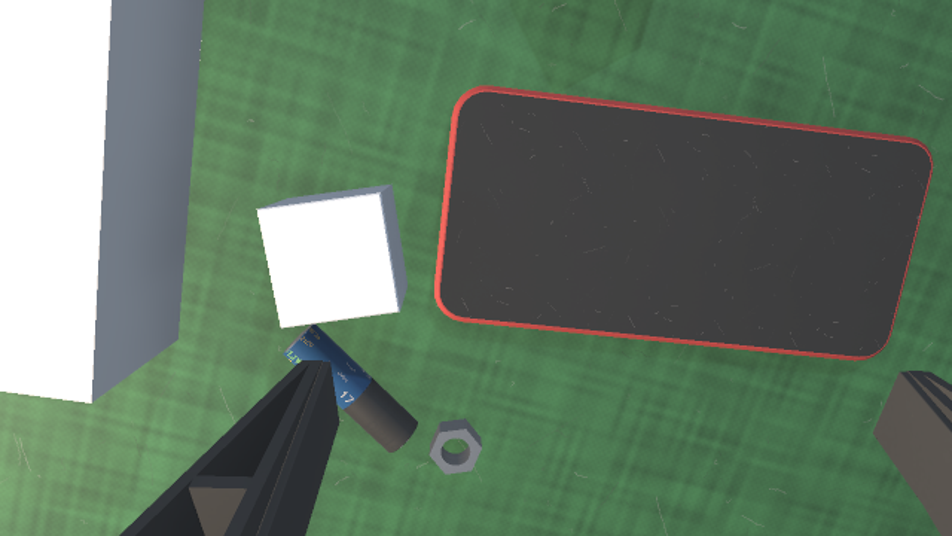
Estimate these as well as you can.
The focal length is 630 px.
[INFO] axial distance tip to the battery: 0.080 metres
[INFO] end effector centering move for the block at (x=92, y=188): 0.116 metres to the left; 0.008 metres up
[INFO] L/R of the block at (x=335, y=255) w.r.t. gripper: Left
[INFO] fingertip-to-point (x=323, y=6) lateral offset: 0.073 metres to the left
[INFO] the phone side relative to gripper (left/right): Right
